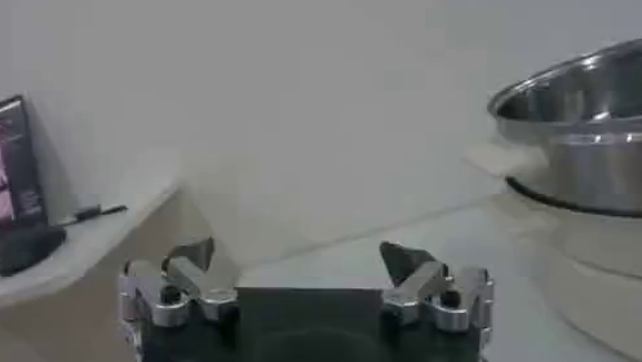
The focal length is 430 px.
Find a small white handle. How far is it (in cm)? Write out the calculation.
Position in the image: (505, 159)
Edges: (466, 159), (545, 159)
Apparent size = 545 - 466 = 79 px
Real size: about 6.7 cm
Distance from the camera = focal length * real size / apparent size = 430 * 6.7 / 79 = 36.5 cm
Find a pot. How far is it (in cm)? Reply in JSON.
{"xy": [592, 148], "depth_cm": 30.8}
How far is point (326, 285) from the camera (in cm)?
66.7
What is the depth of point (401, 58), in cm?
70.5
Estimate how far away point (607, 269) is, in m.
0.348
